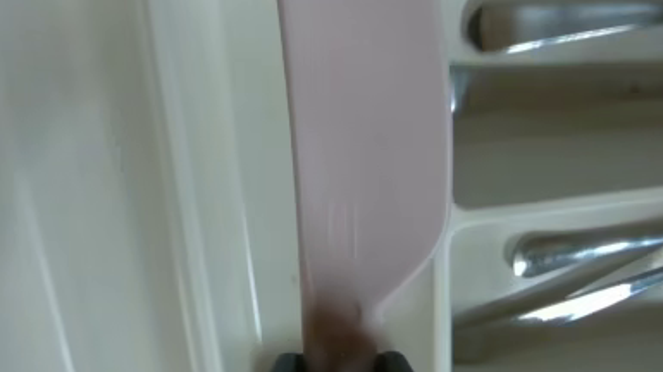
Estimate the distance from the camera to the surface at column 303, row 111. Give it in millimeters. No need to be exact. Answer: 80 mm.
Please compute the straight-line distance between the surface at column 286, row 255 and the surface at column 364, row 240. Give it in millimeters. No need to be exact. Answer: I'd say 154 mm.
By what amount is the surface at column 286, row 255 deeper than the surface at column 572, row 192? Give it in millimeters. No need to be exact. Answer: Something like 41 mm.
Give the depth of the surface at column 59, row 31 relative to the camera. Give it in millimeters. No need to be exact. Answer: That's 203 mm.
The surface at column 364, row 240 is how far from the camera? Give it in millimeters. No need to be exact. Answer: Depth: 86 mm.
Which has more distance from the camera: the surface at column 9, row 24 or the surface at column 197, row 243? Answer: The surface at column 197, row 243, I'd say.
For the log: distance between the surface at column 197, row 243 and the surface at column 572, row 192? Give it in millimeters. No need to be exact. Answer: It's about 146 mm.
